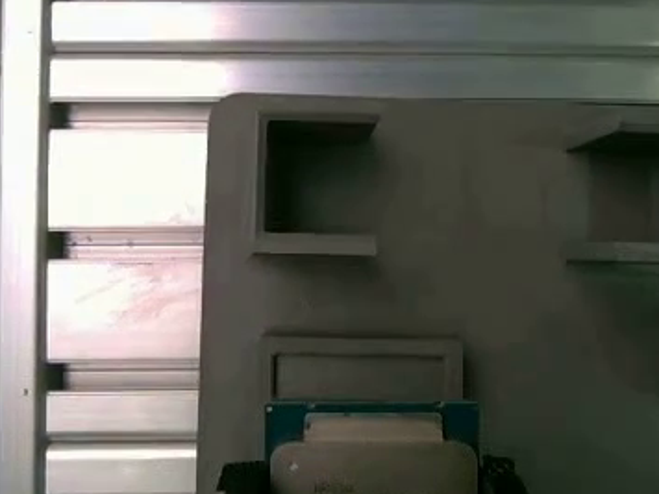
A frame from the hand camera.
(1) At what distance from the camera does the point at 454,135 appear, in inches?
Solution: 8.7 inches
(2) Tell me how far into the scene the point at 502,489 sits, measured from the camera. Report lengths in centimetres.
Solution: 14.4 centimetres
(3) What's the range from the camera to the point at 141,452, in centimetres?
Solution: 22.5 centimetres
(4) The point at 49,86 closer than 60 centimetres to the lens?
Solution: yes
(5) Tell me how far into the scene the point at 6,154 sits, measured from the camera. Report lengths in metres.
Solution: 0.223 metres
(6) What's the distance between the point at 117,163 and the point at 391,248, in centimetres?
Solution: 8.8 centimetres
